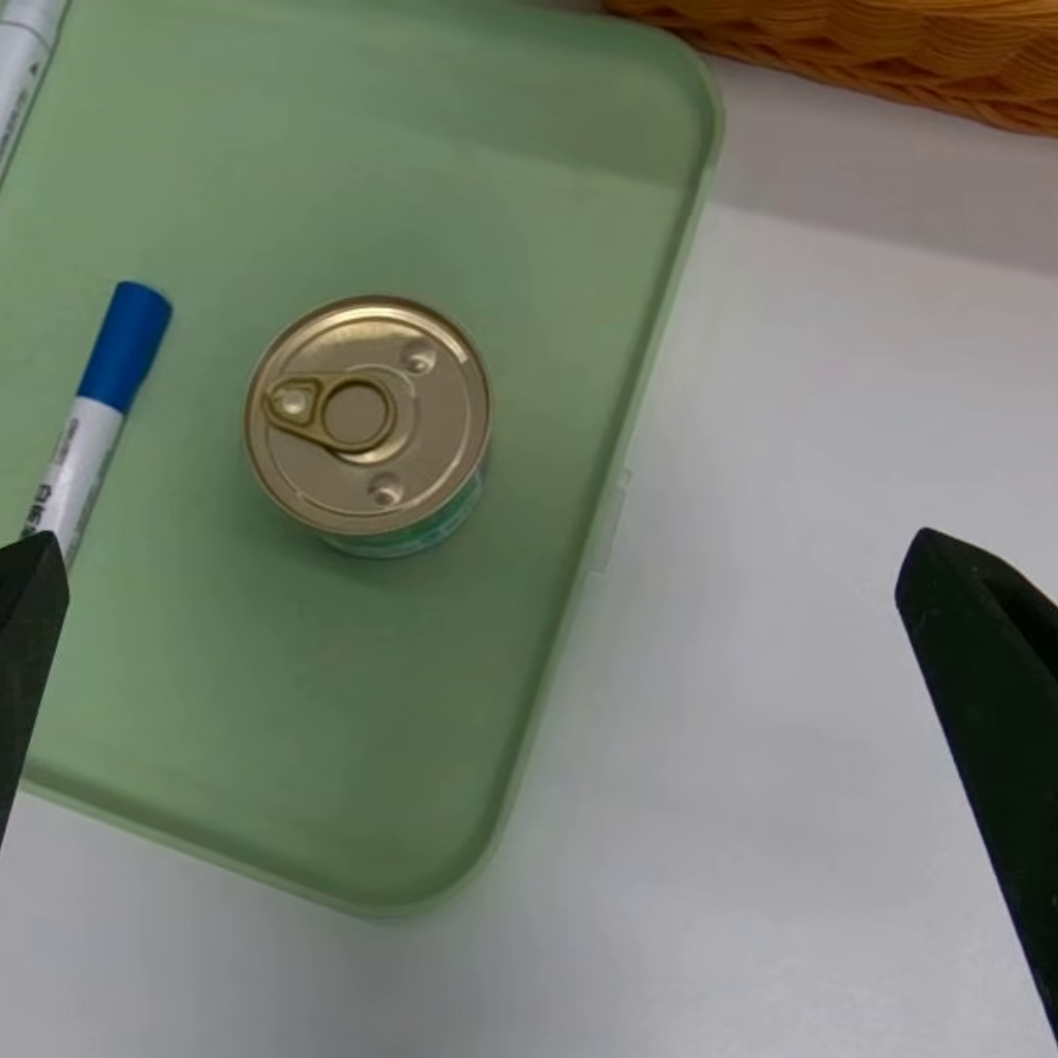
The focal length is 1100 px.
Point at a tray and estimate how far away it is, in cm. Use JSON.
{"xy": [297, 154], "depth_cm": 34.4}
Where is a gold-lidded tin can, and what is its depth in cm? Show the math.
Position in the image: (364, 418)
Edge pixels: (245, 427), (489, 427)
Span in the image = 489 - 245 = 244 px
True span: about 6.5 cm
Distance from the camera = focal length * true span / span in the image = 1100 * 6.5 / 244 = 29.3 cm
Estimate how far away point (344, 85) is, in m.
0.346
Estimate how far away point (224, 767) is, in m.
0.312
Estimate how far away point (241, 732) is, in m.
0.313
